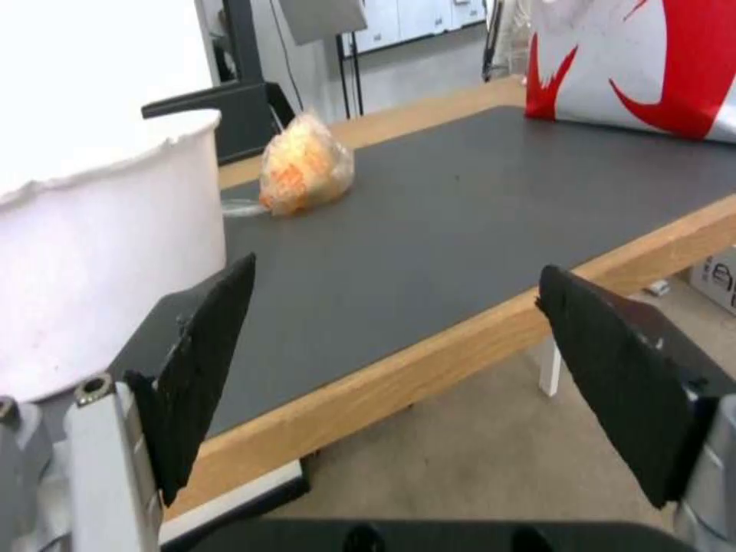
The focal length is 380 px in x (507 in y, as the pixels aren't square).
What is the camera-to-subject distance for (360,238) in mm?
322

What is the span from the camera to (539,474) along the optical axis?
3.354 ft

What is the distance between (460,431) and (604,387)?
3.756 ft

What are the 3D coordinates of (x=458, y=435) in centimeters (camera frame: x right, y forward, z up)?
(28.6, 115.3, -36.7)

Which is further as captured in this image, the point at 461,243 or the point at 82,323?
the point at 461,243

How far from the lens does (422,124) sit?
623 mm

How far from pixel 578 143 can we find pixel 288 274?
13.33 inches

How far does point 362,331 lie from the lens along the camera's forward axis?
227 mm

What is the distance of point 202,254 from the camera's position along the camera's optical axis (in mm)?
269

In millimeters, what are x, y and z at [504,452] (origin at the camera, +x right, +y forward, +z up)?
(402, 1085, -383)

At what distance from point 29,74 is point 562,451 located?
4.523ft

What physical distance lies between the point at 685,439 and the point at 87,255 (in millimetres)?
256

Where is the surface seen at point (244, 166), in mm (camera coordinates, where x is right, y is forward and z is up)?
(-206, 625, 141)

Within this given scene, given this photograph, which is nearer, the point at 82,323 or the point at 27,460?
the point at 27,460

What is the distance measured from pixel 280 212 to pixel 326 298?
0.15 metres

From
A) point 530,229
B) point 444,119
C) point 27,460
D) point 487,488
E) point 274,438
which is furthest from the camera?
point 487,488

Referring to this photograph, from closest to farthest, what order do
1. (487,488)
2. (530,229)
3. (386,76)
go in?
(530,229) → (487,488) → (386,76)

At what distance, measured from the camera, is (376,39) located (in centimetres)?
279.1

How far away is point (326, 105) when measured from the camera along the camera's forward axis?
9.877 feet

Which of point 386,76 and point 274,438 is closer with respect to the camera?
point 274,438

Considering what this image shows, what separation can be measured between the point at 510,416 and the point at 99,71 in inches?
48.45

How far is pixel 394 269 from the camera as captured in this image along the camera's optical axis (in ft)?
0.90

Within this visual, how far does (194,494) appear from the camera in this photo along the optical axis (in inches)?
7.21
